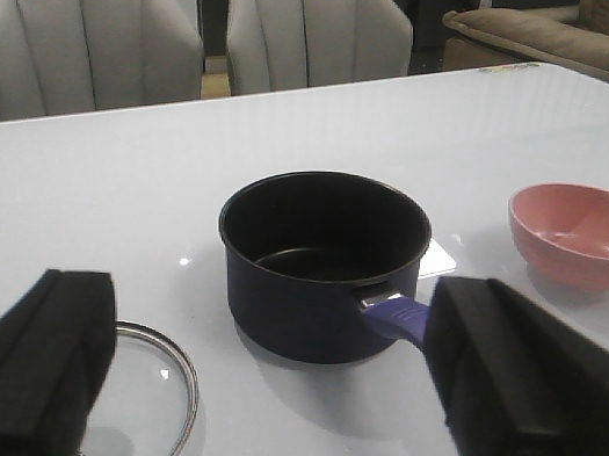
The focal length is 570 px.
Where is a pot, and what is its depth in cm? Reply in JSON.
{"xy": [327, 246], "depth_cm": 55.0}
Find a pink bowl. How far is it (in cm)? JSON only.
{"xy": [577, 233], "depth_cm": 56.5}
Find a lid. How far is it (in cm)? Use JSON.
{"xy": [144, 413], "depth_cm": 40.2}
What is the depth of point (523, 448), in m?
0.074
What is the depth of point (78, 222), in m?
0.618
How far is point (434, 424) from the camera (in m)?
0.392
